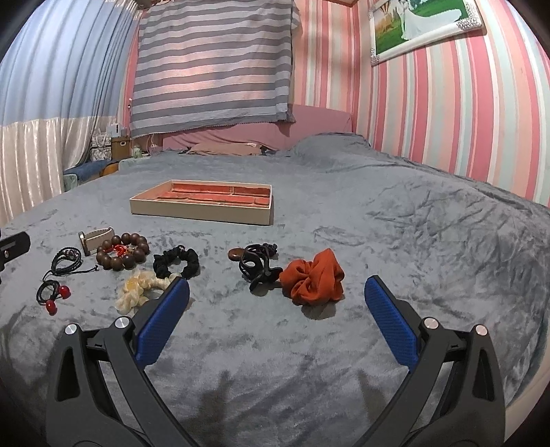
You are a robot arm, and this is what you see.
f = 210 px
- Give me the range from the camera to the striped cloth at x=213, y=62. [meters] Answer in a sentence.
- Relative to the camera, the striped cloth at x=213, y=62 sits at a depth of 1.644 m.
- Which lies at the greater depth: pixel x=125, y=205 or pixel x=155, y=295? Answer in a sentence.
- Comparing how far pixel x=125, y=205 and pixel x=155, y=295 are from the camera, the farther is pixel x=125, y=205.
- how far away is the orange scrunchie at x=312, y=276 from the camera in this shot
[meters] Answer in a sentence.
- The image puts the orange scrunchie at x=312, y=276 at a depth of 0.206 m.
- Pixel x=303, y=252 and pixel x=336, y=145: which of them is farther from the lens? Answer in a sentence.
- Of the pair pixel x=303, y=252 and pixel x=336, y=145, the one farther out is pixel x=336, y=145.
